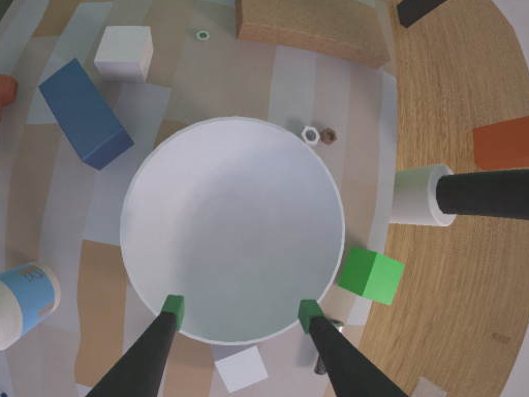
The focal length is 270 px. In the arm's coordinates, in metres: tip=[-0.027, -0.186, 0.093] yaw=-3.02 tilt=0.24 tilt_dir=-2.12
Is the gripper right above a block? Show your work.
Block: pixel (239, 365)
Going straight down, the gripper lands at: (221, 273)
Error right in the picture ≈ 0.015 m
Error up in the picture ≈ -0.080 m
Picture right, in the arm's axes = (cos(yaw), sin(yaw)) = (cos(-3.02), sin(-3.02)) = (-0.993, -0.121)
Picture up, in the arm's axes = (-sin(yaw), cos(yaw)) = (0.121, -0.993)
Move = error right × picture right + error up × picture up = 0.015 × (-0.993, -0.121) + (-0.080) × (0.121, -0.993) = (-0.025, 0.078) m
Goal = tip + move = (-0.027, -0.186) + (-0.025, 0.078) = (-0.052, -0.108) m
Length of the move = √((-0.025)² + 0.078²) = 0.082 m
Lined up (within 0.02 m)? 0.082 ≥ 0.02, so no
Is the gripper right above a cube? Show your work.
Cube: pixel (371, 275)
Going straight down, the gripper lands at: (221, 273)
Error right in the picture ≈ 0.145 m
Error up in the picture ≈ 0.005 m
Picture right, in the arm's axes = (cos(yaw), sin(yaw)) = (cos(-3.02), sin(-3.02)) = (-0.993, -0.121)
Picture up, in the arm's axes = (-sin(yaw), cos(yaw)) = (0.121, -0.993)
Move = error right × picture right + error up × picture up = 0.145 × (-0.993, -0.121) + 0.005 × (0.121, -0.993) = (-0.143, -0.023) m
Goal = tip + move = (-0.027, -0.186) + (-0.143, -0.023) = (-0.170, -0.209) m
Length of the move = √((-0.143)² + (-0.023)²) = 0.145 m
Lined up (within 0.02 m)? 0.145 ≥ 0.02, so no
